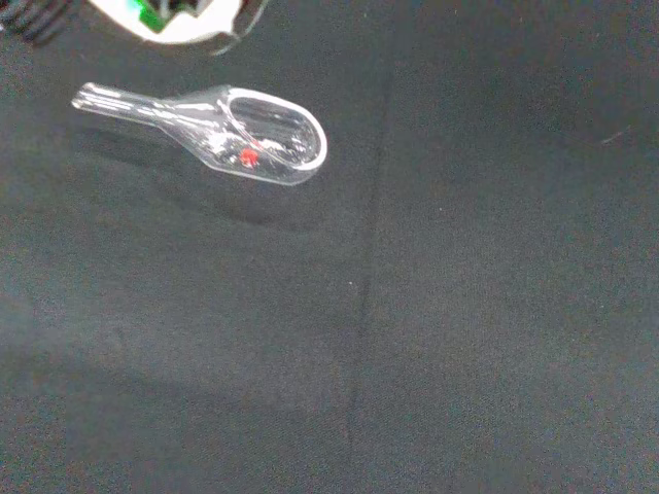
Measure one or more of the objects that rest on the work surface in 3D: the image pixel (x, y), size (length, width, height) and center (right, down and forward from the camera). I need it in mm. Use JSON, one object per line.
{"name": "clear glass scoop", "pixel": [251, 134], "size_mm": [111, 35, 17], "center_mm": [-57, -55, 281]}

